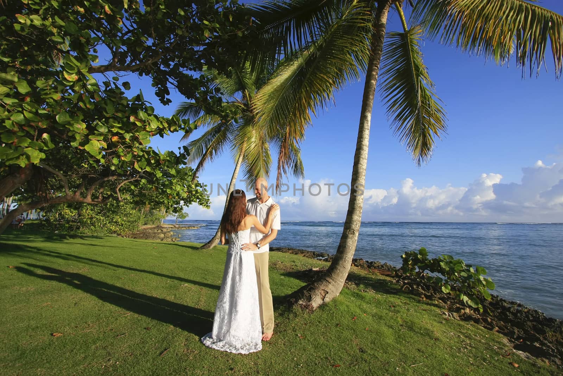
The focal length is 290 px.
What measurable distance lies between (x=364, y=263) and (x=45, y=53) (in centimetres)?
1100

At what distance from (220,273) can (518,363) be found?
632 cm

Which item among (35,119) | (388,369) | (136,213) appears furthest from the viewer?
(136,213)

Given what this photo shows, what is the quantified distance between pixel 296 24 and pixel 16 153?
16.1 feet

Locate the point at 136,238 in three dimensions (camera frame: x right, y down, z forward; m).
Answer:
(-14.17, 4.88, 28.20)

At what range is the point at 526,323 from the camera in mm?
5566

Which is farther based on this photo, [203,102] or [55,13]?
[203,102]

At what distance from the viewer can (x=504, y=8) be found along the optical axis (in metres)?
4.60

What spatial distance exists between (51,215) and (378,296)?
13.4 meters

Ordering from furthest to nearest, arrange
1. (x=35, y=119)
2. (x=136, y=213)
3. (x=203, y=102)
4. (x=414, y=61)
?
(x=136, y=213) → (x=414, y=61) → (x=203, y=102) → (x=35, y=119)

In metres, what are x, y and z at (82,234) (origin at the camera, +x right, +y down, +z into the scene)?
(-11.53, 2.70, 16.78)

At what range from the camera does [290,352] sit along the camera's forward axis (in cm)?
359

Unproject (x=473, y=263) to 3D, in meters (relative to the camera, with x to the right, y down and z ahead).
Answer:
(10.29, 4.03, 15.47)

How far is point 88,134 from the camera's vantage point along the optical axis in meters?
3.44

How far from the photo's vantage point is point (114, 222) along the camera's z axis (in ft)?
46.2

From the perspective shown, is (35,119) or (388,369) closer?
(35,119)

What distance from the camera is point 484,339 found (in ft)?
14.7

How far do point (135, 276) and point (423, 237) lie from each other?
35471 mm

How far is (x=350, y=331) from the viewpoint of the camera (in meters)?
4.26

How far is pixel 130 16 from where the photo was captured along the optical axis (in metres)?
4.26

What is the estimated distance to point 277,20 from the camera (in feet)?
18.0

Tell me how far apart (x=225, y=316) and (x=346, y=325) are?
1926 mm

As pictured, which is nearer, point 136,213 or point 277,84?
point 277,84
